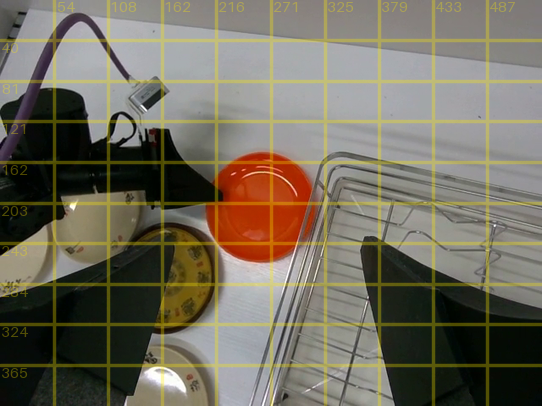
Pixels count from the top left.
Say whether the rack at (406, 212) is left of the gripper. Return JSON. {"answer": false}
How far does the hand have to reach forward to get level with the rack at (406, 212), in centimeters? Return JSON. {"answer_cm": 18.0}
